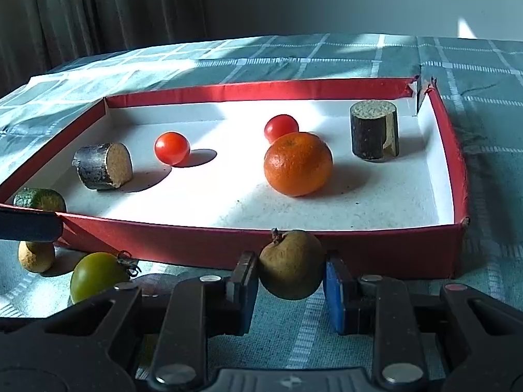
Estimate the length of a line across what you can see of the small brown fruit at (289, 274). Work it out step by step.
Actual size ~ 2.6 cm
Endpoints: (285, 300), (297, 230)
Size in pixels = sqrt((297 - 285)**2 + (300 - 230)**2) = 71 px
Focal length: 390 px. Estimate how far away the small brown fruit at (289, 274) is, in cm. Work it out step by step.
Depth = focal length * actual size / size in pixels = 390 * 2.6 / 71 = 14.3 cm
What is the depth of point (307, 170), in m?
0.235
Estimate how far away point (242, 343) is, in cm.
16.0
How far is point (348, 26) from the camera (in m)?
1.109
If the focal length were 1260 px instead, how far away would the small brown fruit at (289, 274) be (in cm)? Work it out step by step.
Depth = focal length * actual size / size in pixels = 1260 * 2.6 / 71 = 46.1 cm
